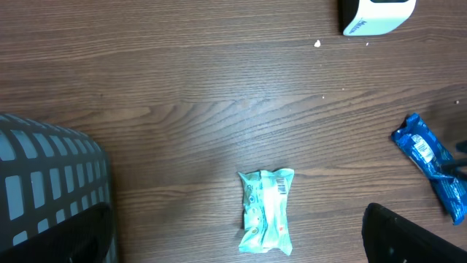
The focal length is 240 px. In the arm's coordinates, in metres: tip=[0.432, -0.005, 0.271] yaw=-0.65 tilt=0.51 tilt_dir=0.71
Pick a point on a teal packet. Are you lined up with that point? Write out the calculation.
Teal packet: pixel (266, 185)
Going straight down, the gripper lands at: (213, 160)
Error right in the image ~ 0.079 m
Error up in the image ~ -0.034 m
Image right, in the arm's axes = (cos(yaw), sin(yaw)) = (cos(-0.65), sin(-0.65)) = (0.796, -0.605)
Image up, in the arm's axes = (-sin(yaw), cos(yaw)) = (0.605, 0.796)
Move = error right * image right + error up * image up = 0.079 * (0.796, -0.605) + (-0.034) * (0.605, 0.796) = (0.042, -0.075) m
Goal = tip + move = (0.432, -0.005) + (0.042, -0.075) = (0.474, -0.080) m
Distance to move = sqrt(0.042**2 + (-0.075)**2) = 0.086 m
Lined up (within 0.02 m)? 0.086 >= 0.02, so no
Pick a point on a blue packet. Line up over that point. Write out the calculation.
Blue packet: pixel (414, 138)
Going straight down, the gripper lands at: (213, 160)
Error right in the image ~ 0.330 m
Error up in the image ~ 0.037 m
Image right, in the arm's axes = (cos(yaw), sin(yaw)) = (cos(-0.65), sin(-0.65)) = (0.796, -0.605)
Image up, in the arm's axes = (-sin(yaw), cos(yaw)) = (0.605, 0.796)
Move = error right * image right + error up * image up = 0.330 * (0.796, -0.605) + 0.037 * (0.605, 0.796) = (0.285, -0.170) m
Goal = tip + move = (0.432, -0.005) + (0.285, -0.170) = (0.717, -0.175) m
Distance to move = sqrt(0.285**2 + (-0.170)**2) = 0.332 m
Already lined up (within 0.02 m)? 0.332 >= 0.02, so no
